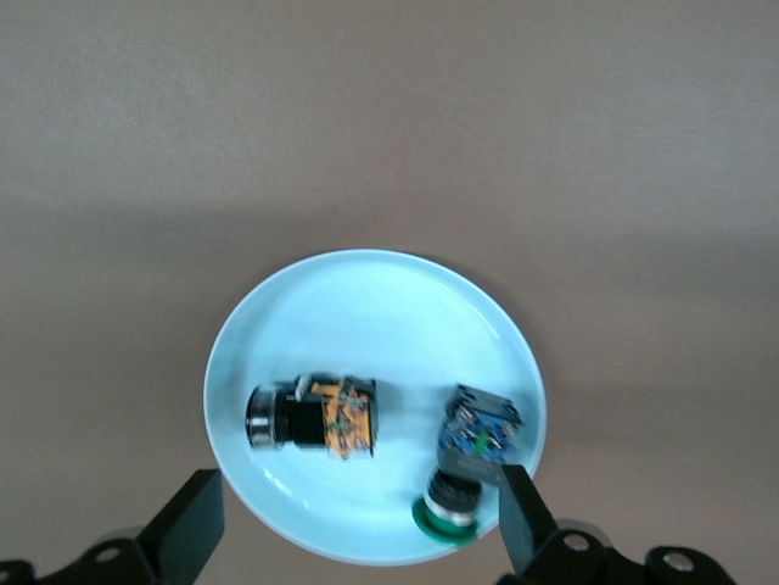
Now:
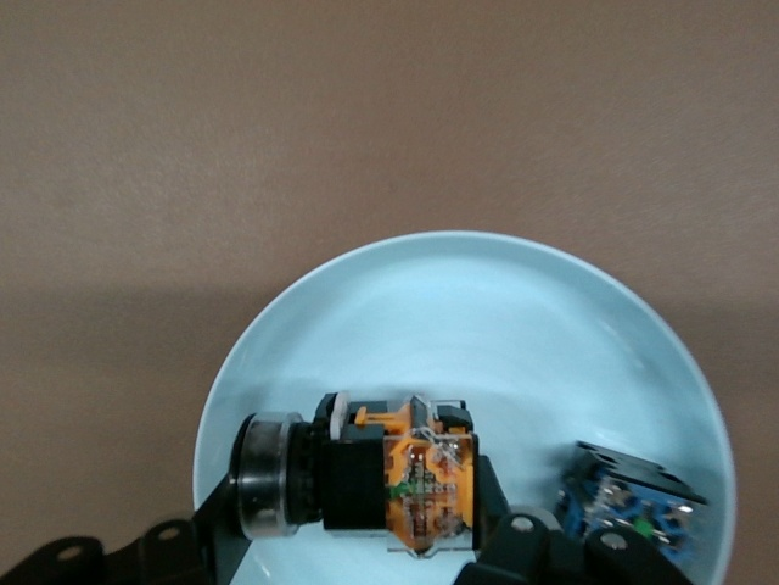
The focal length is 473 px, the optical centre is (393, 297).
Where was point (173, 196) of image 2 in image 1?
[177, 213]
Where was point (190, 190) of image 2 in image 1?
[189, 209]
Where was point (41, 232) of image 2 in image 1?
[83, 236]
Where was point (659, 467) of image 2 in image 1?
[505, 399]
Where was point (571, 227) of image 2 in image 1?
[456, 242]
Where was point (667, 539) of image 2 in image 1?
[498, 444]
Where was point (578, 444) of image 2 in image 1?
[457, 385]
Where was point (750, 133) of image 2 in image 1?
[578, 181]
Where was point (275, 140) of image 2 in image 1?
[249, 175]
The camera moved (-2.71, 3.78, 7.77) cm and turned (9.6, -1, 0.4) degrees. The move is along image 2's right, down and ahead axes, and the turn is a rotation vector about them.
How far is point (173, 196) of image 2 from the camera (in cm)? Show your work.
In image 1: (177, 213)
Lens distortion: small
Without the rotation = (177, 213) rotated by (-9.6, 1, -0.4) degrees = (190, 295)
Shift in y = 295 − 196 = 99 px
Pixels from centre = 295 − 297 = -2 px
Depth = (focal length × move down − pixels from centre × move ahead) / shift = (473 × 3.78 − (-2) × 7.77) / 99 = (1787.94 − (-15.54)) / 99 = 1803.48 / 99 = 18.2 cm
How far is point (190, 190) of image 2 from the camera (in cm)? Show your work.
In image 1: (189, 209)
Lens distortion: small
Without the rotation = (189, 209) rotated by (-9.6, 1, -0.4) degrees = (202, 291)
Shift in y = 291 − 190 = 101 px
Pixels from centre = 291 − 297 = -6 px
Depth = (focal length × move down − pixels from centre × move ahead) / shift = (473 × 3.78 − (-6) × 7.77) / 101 = (1787.94 − (-46.62)) / 101 = 1834.56 / 101 = 18.2 cm
